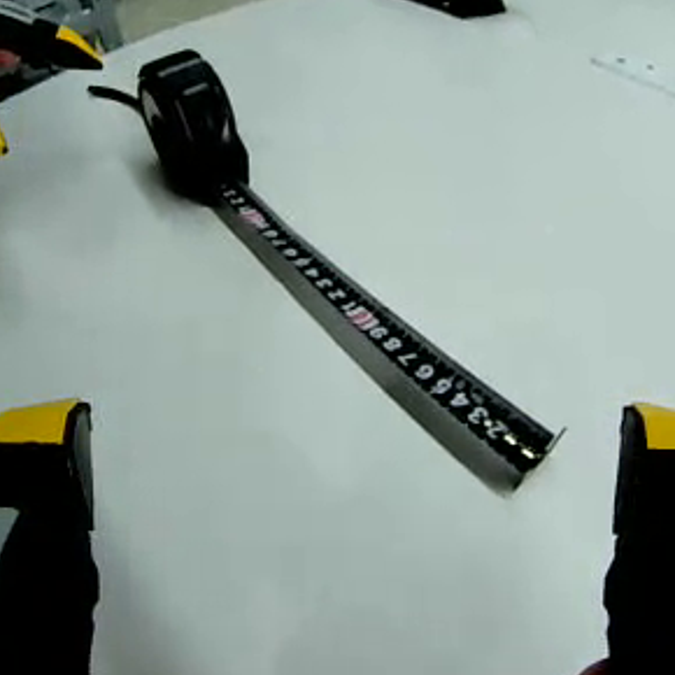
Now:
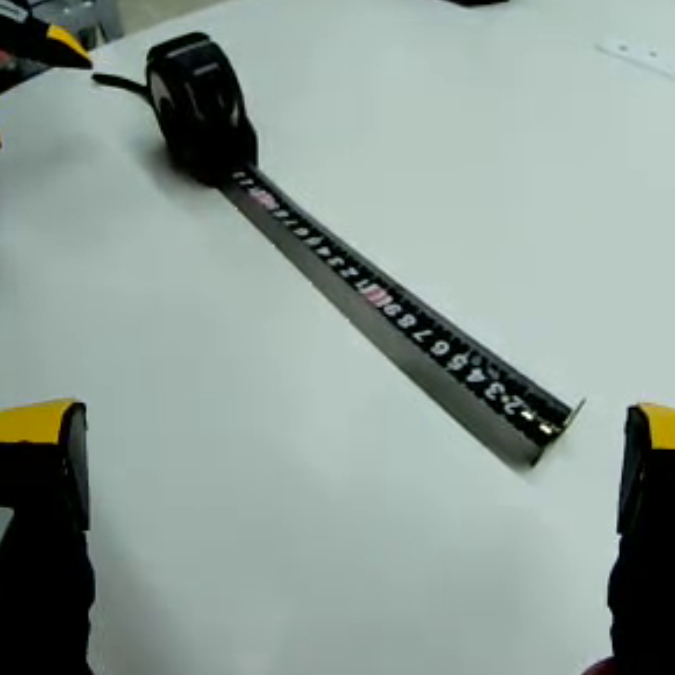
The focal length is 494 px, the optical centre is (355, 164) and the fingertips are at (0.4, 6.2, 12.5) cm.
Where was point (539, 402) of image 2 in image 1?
[521, 427]
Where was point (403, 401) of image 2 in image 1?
[389, 422]
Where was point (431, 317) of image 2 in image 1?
[417, 341]
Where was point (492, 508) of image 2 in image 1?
[474, 530]
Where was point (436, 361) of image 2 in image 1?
[420, 385]
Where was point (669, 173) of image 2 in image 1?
[662, 191]
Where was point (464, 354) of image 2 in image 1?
[448, 379]
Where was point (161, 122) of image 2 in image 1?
[154, 138]
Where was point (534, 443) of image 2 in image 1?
[516, 468]
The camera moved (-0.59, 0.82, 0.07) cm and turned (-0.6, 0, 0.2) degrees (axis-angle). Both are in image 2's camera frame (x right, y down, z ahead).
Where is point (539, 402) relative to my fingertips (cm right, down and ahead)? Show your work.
Same point in image 1: (521, 427)
Lens distortion: large, but it mostly cancels out here
With the camera's turn undone = (521, 427) rotated by (0.6, 0, -0.2) degrees = (521, 420)
Disparity in x = 521 − 539 = -18 px
Pixels from centre = 521 − 355 = 166 px
Depth = (focal length × move right − pixels from centre × move ahead) / disparity = (494 × (-0.59) − 166 × 0.07) / (-18) = (-291.46 − 11.62) / (-18) = -303.08 / (-18) = 16.8 cm
Right of the camera ≈ 7.2 cm
Down from the camera ≈ 9.3 cm
Offset = (right, down, depth) − fingertips = (7.2, 9.3, 16.8) − (0.4, 6.2, 12.5) = (6.8, 3.1, 4.3) cm
Is that point where the fingertips would close? no
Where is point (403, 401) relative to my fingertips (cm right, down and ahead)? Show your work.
Same point in image 1: (389, 422)
Lens distortion: too large to triangulate
Depth ≈ 18.2 cm
Right of the camera ≈ 1.9 cm
Down from the camera ≈ 9.5 cm
Offset = (right, down, depth) − fingertips = (1.9, 9.5, 18.2) − (0.4, 6.2, 12.5) = (1.5, 3.3, 5.7) cm
Is that point where the fingertips would close? no
